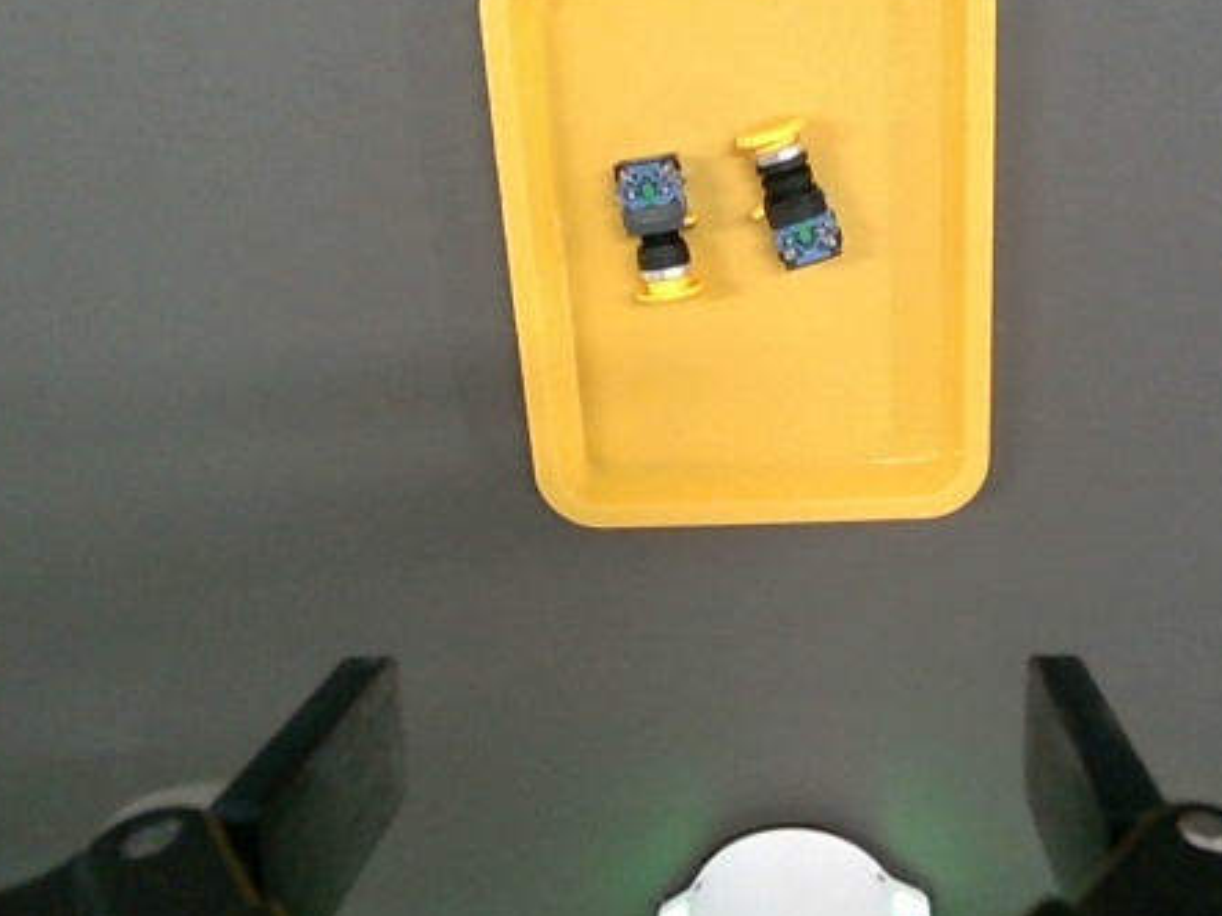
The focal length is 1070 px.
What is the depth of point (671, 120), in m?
0.592
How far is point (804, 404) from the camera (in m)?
0.640
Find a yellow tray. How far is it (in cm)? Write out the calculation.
Pixel: (815, 395)
Edge pixels: (505, 232), (990, 216)
Apparent size = √((990 - 505)² + (232 - 216)²) = 485 px
Actual size ≈ 26.4 cm
Distance = focal length × actual size / apparent size = 1070 × 26.4 / 485 = 58.2 cm
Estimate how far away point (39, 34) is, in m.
0.591
